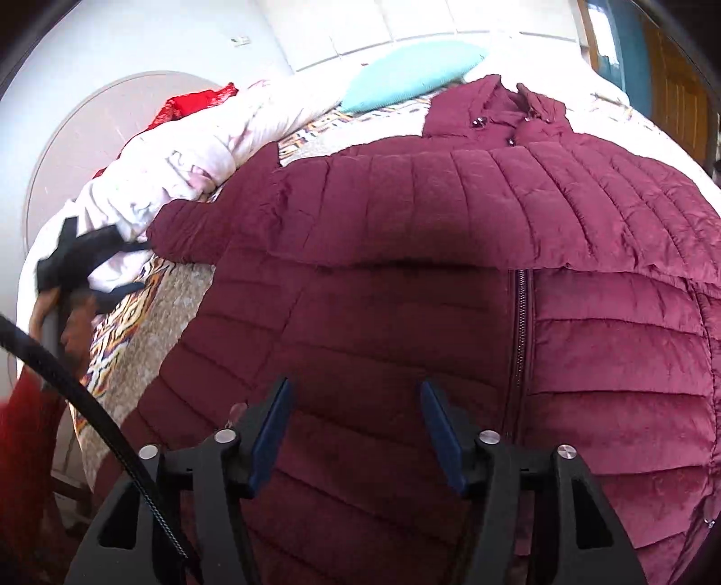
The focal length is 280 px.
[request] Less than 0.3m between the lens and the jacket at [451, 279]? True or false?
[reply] True.
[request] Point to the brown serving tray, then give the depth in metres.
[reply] I don't see the brown serving tray anywhere in the frame.
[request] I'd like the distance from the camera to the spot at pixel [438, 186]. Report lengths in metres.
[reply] ~0.187m.
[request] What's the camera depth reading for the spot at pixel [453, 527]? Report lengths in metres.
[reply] ~0.088m.
